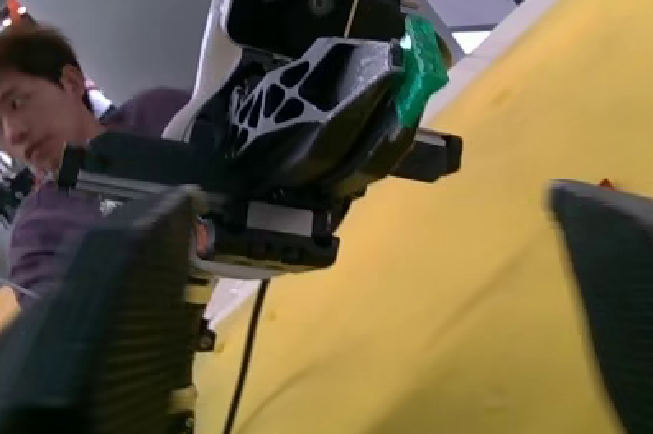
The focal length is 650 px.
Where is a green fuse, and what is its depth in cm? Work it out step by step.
Location: (425, 68)
Edges: (418, 123), (429, 22)
Size in pixels = √((429 - 418)² + (123 - 22)²) = 102 px
Real size ≈ 2.1 cm
Distance from the camera = focal length · real size / size in pixels = 650 · 2.1 / 102 = 13.4 cm
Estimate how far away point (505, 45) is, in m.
0.69
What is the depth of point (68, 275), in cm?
7.2
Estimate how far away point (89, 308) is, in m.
0.07
